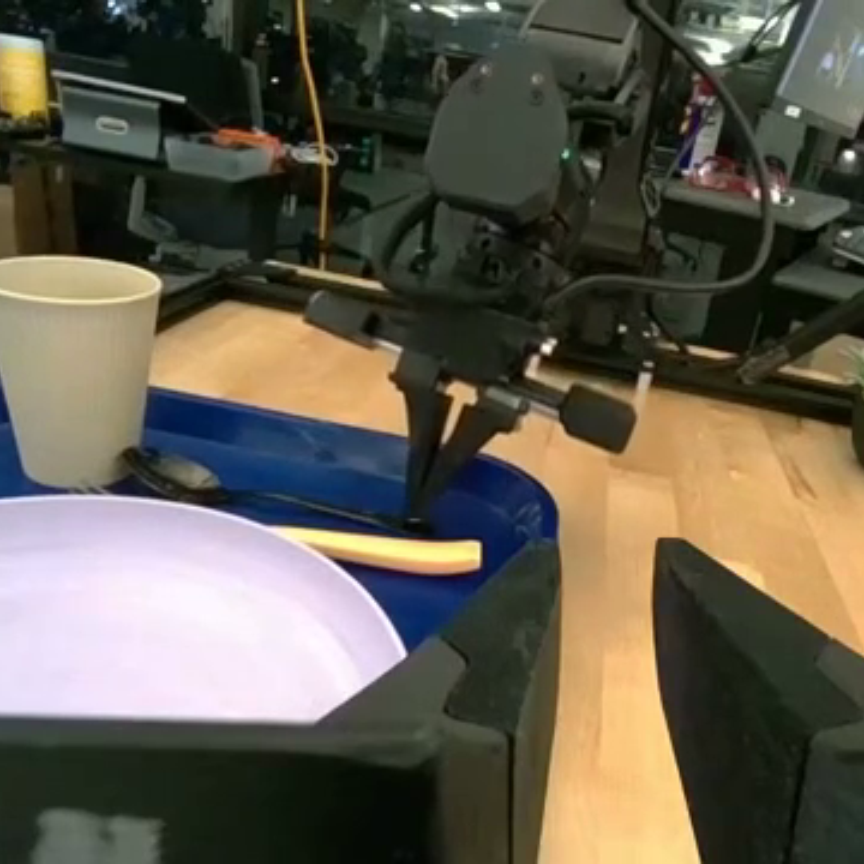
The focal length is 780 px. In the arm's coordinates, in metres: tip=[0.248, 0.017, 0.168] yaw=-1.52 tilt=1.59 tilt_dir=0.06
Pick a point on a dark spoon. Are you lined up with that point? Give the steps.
Dark spoon: pixel (181, 471)
Where the gripper would land if lowered vertically: below the image
Offset right in the image: about -0.183 m
Offset up in the image: about 0.305 m
Image right, in the arm's axes = (cos(yaw), sin(yaw)) = (cos(-1.52), sin(-1.52)) = (0.051, -0.999)
Image up, in the arm's axes = (-sin(yaw), cos(yaw)) = (0.999, 0.051)
Move = offset right * image right + offset up * image up = -0.183 * (0.051, -0.999) + 0.305 * (0.999, 0.051) = (0.295, 0.198) m
Target = tip + move = (0.248, 0.017) + (0.295, 0.198) = (0.543, 0.215) m
Length of the move = sqrt(0.295^2 + 0.198^2) = 0.355 m
Lined up (within 0.02 m)? 0.355 >= 0.02, so no
